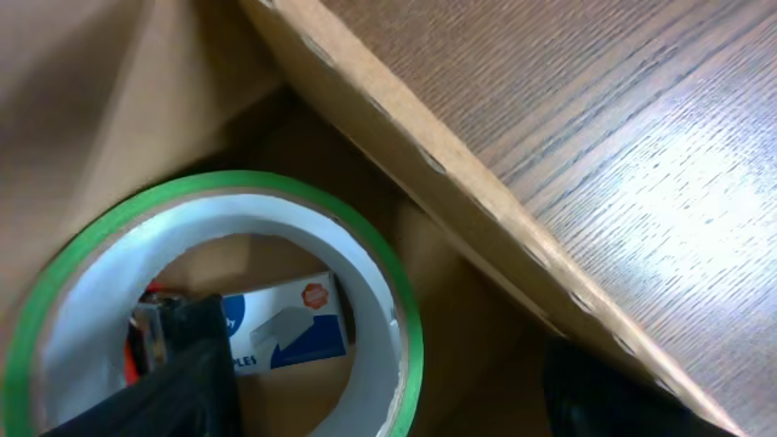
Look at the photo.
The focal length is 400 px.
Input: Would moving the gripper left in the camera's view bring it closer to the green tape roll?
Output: yes
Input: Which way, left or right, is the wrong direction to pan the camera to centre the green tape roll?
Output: right
